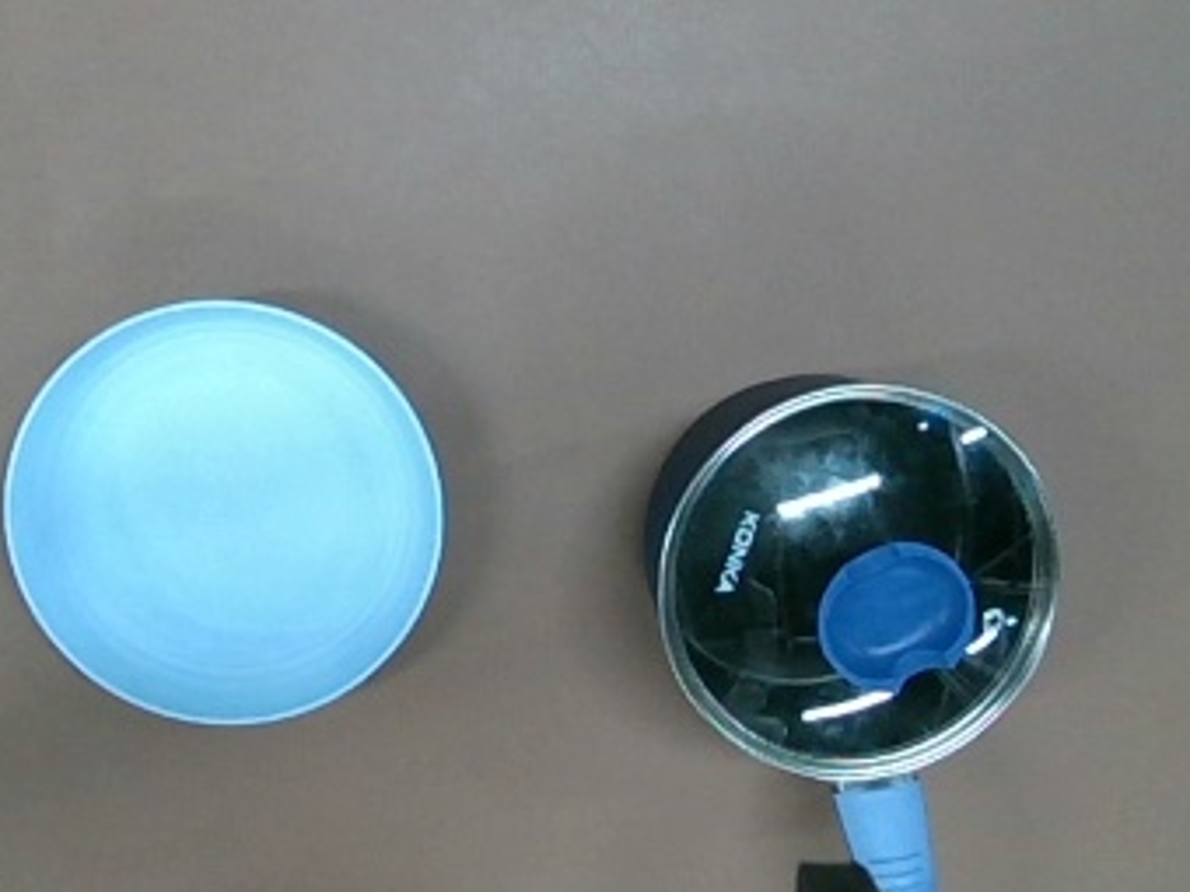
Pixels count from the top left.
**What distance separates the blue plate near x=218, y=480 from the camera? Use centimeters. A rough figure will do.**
64 cm.

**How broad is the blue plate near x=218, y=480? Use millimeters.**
199 mm.

